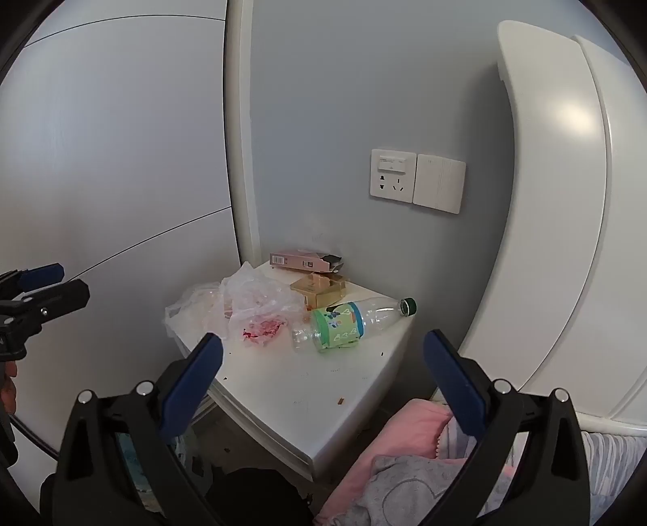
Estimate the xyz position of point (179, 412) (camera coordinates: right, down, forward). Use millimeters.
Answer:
(-45, 45, 63)

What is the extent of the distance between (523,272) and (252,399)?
14.19 inches

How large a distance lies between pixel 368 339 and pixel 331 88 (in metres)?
0.472

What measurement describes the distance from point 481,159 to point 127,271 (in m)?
0.709

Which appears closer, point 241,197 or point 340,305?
point 340,305

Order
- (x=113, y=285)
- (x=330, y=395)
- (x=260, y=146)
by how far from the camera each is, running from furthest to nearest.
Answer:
(x=260, y=146), (x=113, y=285), (x=330, y=395)

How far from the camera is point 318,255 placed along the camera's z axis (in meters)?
0.550

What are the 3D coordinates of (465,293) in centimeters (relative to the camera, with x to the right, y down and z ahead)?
(27.4, 3.2, 40.4)

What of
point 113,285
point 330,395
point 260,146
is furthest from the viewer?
point 260,146

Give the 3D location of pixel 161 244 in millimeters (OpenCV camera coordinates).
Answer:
(-362, -73, 488)

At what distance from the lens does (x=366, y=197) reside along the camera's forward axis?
1.484ft

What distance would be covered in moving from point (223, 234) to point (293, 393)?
1.545 ft

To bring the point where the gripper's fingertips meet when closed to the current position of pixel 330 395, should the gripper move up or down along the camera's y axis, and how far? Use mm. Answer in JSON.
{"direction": "down", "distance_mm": 127}

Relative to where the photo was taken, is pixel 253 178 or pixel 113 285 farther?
pixel 253 178

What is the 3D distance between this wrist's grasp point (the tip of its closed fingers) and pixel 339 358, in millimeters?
258

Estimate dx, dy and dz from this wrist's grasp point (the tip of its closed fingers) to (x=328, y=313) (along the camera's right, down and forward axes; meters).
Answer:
(0.013, 0.018, 0.229)

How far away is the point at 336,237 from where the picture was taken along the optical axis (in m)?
0.534

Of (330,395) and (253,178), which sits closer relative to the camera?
(330,395)

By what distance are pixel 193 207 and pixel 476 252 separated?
23.87 inches

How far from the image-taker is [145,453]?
38mm

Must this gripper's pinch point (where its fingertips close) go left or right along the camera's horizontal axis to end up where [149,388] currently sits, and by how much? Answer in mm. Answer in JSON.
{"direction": "left", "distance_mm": 55}

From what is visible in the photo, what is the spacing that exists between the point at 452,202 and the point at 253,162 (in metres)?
0.475

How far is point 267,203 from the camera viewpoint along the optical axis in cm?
60.8

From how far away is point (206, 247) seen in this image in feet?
1.956

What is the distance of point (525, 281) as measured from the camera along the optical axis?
0.616ft

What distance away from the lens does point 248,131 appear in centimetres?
51.8

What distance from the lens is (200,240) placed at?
0.576m
